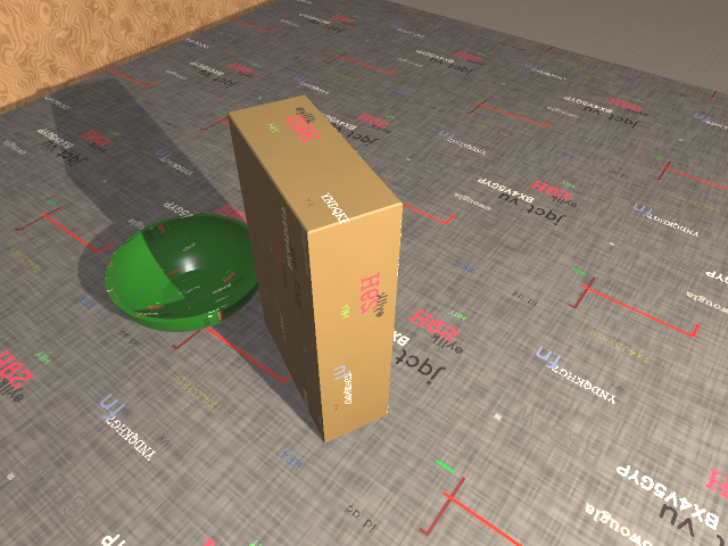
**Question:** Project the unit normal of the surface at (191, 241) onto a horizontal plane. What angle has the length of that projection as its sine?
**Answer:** 44°

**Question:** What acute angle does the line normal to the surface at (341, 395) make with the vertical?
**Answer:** 90°

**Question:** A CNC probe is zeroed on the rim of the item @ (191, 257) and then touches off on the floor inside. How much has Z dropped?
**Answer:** 0.035 meters

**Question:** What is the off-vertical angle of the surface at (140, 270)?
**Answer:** 48°

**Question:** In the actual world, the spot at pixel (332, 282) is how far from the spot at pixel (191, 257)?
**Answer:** 0.261 meters

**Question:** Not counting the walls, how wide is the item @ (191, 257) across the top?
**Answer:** 0.118 meters

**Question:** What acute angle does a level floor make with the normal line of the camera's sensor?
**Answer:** 45°

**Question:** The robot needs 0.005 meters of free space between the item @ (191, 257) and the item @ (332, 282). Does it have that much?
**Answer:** yep

